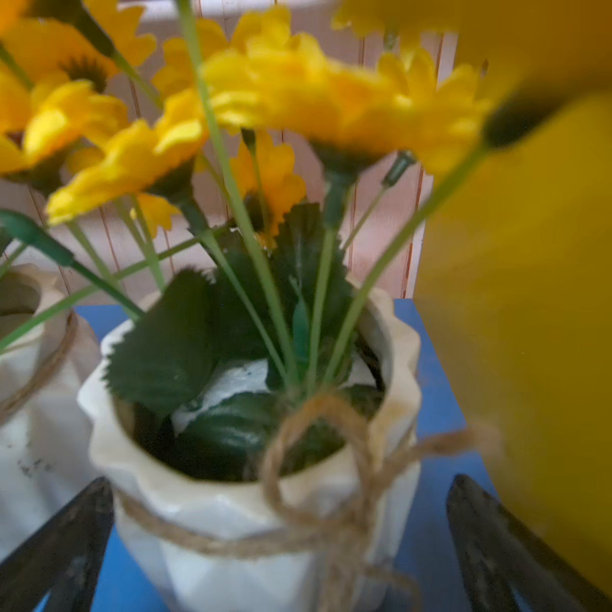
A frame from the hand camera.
lateral correction for the sunflower pot at pixel column 266, row 591	Left: 4 mm
